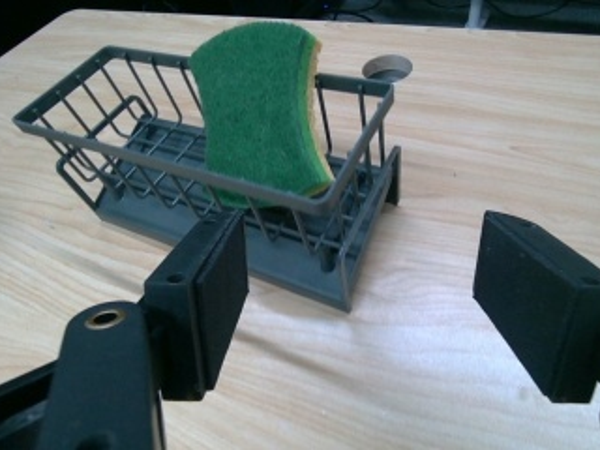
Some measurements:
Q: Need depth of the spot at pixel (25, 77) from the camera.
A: It's roughly 54.3cm from the lens.
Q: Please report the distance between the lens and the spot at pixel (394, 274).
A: I'd say 26.2cm.
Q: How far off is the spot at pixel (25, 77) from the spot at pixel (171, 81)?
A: Best guess: 21.9cm.
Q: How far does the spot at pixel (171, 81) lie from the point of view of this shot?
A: I'd estimate 46.9cm.
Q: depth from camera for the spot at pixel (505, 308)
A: That's 8.5cm.
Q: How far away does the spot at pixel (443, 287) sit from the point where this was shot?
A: Roughly 24.9cm.
